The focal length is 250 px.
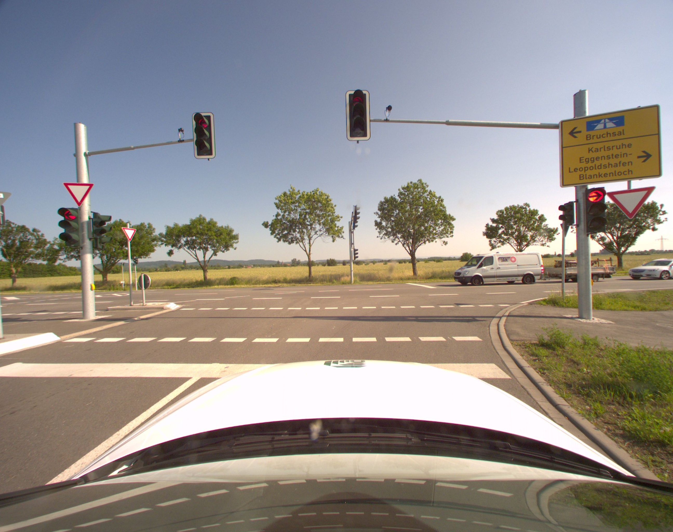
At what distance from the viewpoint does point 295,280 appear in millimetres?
33583

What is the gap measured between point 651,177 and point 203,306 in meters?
14.4

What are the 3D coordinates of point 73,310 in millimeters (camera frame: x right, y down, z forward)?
(-11058, 1849, 10395)

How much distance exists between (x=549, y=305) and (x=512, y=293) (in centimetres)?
382

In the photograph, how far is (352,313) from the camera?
8.08 metres

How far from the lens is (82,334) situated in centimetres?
599

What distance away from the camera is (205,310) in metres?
9.32

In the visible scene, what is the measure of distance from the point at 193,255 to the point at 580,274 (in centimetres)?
4041

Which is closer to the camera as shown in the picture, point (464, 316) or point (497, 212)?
point (464, 316)

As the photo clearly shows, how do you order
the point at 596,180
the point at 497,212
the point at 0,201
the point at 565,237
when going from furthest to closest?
the point at 497,212 > the point at 565,237 > the point at 596,180 > the point at 0,201

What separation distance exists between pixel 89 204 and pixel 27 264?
47950 mm

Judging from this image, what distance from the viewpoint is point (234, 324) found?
6.81 metres

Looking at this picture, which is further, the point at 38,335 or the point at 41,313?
the point at 41,313

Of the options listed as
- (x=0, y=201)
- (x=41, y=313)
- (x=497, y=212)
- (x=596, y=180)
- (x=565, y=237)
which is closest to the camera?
(x=0, y=201)

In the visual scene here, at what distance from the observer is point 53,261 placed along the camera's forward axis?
3438 centimetres

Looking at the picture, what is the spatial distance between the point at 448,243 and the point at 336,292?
78.7 feet

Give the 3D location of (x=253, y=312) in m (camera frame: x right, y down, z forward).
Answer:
(-3.04, 1.63, 8.68)

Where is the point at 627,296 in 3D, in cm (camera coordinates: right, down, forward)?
(1139, 124, 1003)

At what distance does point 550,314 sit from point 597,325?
3.95 ft

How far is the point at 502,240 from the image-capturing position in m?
33.9

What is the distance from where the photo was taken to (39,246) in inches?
1537

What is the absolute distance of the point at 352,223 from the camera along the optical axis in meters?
22.3

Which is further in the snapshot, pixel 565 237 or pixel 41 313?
pixel 41 313
